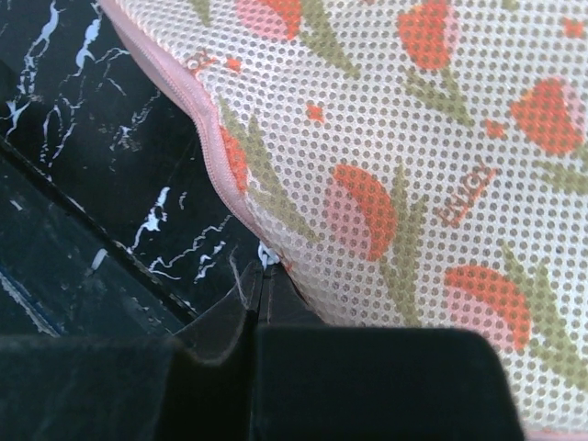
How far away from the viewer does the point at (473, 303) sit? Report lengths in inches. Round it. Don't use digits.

five inches

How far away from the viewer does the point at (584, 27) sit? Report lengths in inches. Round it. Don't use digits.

five inches

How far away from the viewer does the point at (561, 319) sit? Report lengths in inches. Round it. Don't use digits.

four inches

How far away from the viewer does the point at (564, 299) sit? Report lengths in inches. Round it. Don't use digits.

five inches

